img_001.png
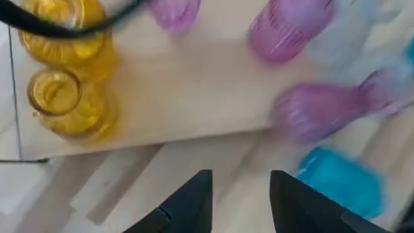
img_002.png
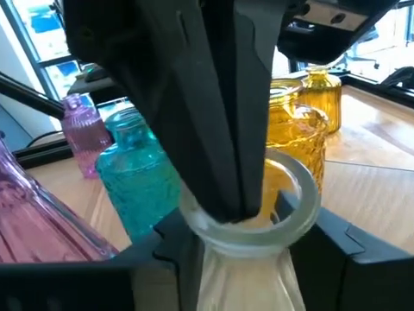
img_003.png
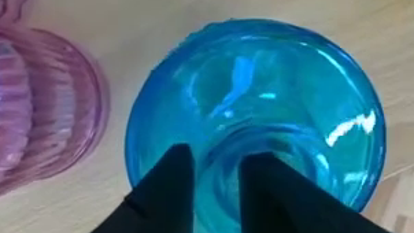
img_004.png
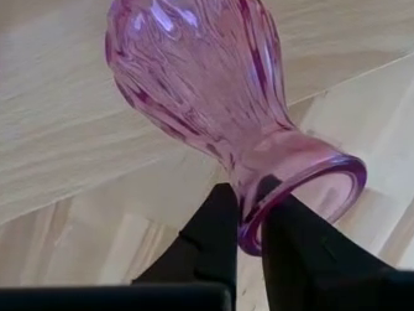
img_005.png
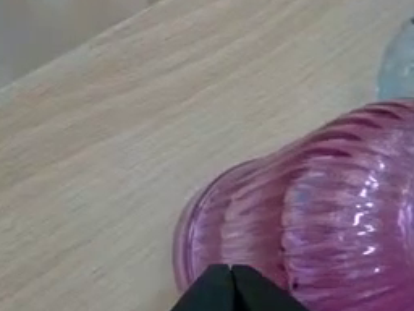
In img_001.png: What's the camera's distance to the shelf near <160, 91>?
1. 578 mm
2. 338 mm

2

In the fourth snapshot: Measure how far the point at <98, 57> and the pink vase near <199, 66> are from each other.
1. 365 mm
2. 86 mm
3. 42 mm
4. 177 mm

2

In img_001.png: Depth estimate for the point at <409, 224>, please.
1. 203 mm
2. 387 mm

2

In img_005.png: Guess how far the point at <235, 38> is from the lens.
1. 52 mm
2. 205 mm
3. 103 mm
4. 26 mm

2

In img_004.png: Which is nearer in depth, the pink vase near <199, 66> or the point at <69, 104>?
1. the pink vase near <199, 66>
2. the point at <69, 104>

1

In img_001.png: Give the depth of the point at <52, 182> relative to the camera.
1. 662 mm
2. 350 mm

2

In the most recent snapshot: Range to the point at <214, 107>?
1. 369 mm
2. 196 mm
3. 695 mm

2

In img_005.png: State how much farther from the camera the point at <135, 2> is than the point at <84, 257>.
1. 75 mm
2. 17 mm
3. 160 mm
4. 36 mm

1

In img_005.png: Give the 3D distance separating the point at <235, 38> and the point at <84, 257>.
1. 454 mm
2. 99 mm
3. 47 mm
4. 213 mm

2

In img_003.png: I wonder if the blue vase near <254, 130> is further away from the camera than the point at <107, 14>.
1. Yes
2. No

2

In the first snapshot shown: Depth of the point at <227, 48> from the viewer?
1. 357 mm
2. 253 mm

1

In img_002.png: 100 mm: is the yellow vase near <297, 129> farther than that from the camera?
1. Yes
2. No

1

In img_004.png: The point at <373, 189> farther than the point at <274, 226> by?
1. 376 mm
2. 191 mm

2

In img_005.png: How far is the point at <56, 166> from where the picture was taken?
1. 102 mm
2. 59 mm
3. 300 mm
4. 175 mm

4

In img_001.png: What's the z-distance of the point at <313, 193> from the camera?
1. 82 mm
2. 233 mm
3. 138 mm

1

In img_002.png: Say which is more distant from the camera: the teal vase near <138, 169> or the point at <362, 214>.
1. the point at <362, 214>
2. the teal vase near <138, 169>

1

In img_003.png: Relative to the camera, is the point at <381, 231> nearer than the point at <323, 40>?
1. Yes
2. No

1

